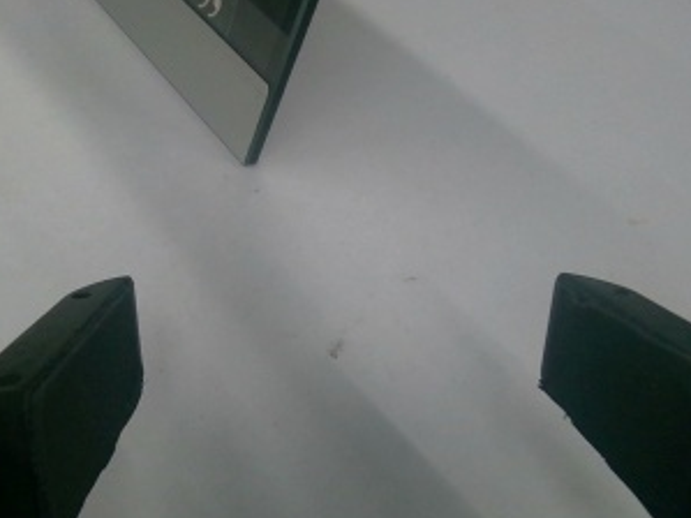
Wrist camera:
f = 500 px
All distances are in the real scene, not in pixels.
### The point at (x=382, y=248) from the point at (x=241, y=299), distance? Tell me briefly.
roughly 4.8 centimetres

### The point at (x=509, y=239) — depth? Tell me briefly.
That's 17.4 centimetres.

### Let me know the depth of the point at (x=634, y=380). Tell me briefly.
I'd say 7.7 centimetres.

